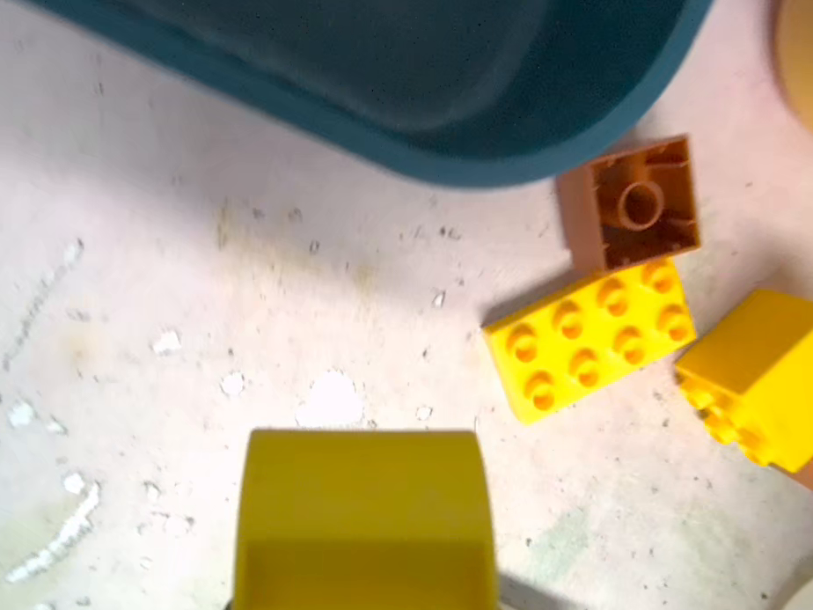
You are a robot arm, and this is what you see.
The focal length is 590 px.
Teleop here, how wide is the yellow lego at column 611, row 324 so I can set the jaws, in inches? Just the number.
1.3

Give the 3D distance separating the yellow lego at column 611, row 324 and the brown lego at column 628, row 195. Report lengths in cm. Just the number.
3.9

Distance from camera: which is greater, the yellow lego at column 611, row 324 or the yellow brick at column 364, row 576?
yellow lego

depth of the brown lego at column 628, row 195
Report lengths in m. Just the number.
0.183

